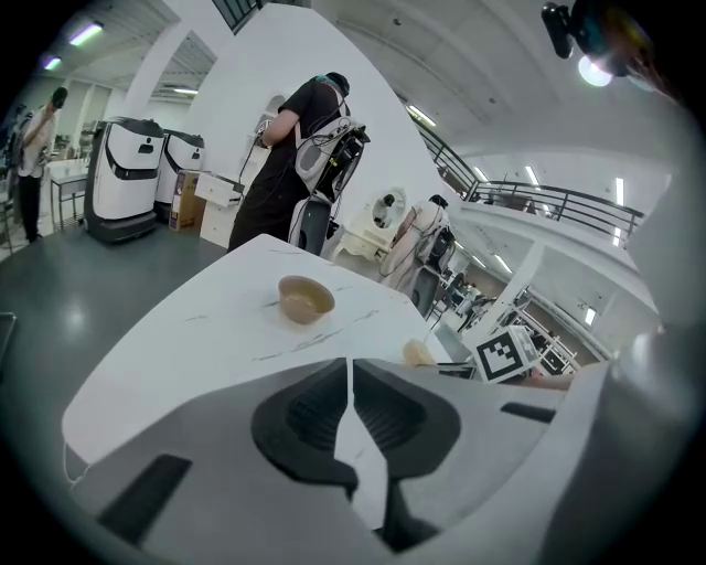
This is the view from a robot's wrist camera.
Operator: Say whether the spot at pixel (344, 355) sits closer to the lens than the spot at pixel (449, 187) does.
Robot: Yes.
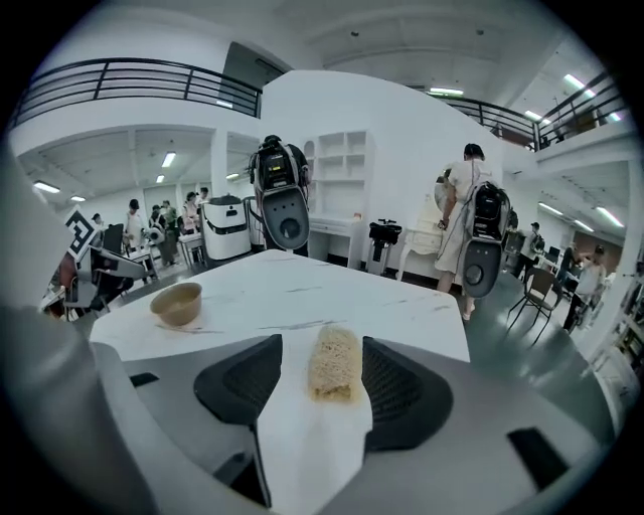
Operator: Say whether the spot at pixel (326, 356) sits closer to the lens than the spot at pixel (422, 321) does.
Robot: Yes.
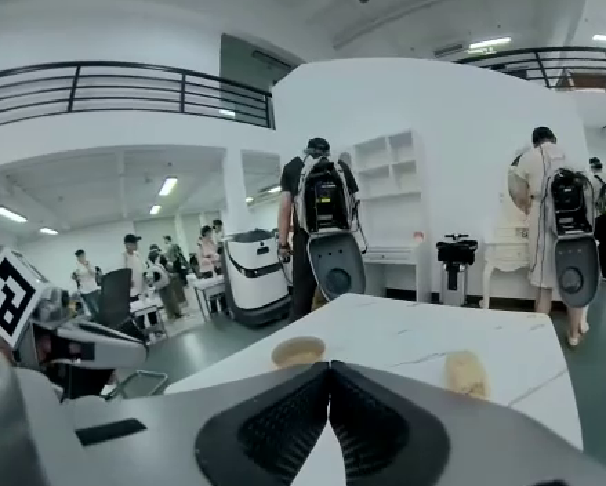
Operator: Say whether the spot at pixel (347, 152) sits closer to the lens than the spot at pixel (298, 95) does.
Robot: Yes.
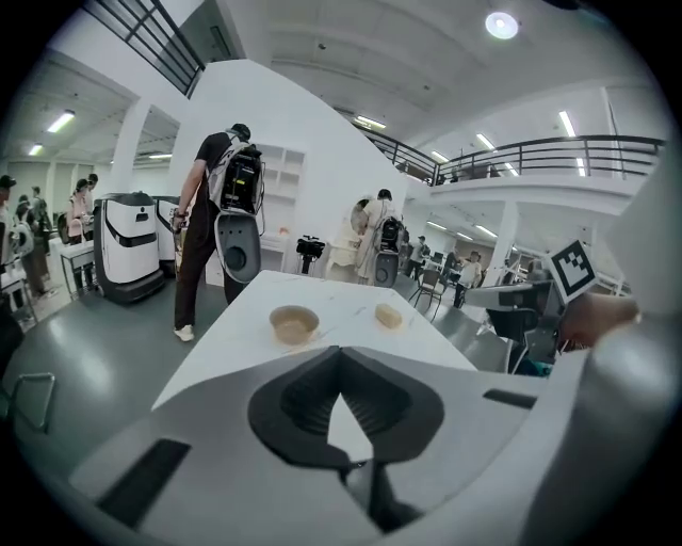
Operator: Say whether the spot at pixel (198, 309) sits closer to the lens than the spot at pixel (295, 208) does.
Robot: Yes.
